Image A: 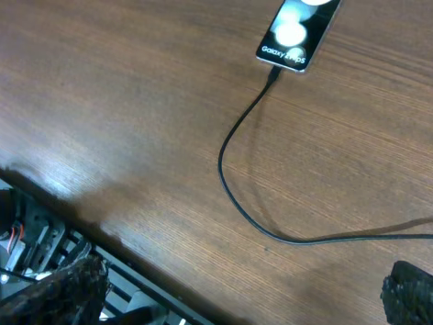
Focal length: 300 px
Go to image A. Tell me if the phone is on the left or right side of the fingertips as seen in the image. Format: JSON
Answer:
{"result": "right"}
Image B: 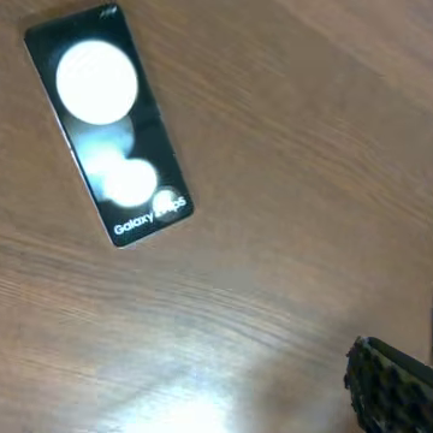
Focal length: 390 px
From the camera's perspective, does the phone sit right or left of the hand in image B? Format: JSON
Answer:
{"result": "left"}
